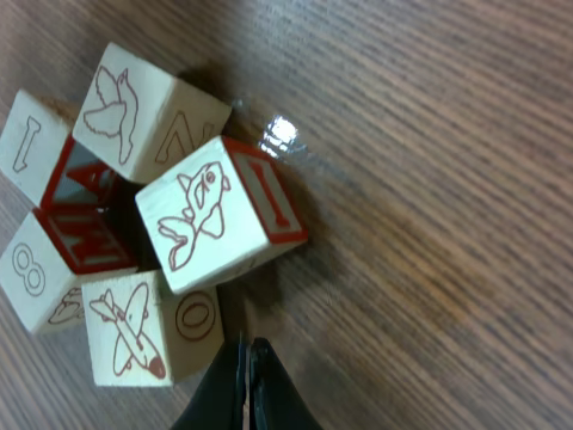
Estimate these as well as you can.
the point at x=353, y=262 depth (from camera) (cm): 11.0
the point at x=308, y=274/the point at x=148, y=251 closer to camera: point at x=308, y=274
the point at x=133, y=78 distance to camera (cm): 10.0
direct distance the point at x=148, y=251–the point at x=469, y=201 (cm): 10.2
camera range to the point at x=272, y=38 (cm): 11.9
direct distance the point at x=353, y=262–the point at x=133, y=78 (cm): 7.8
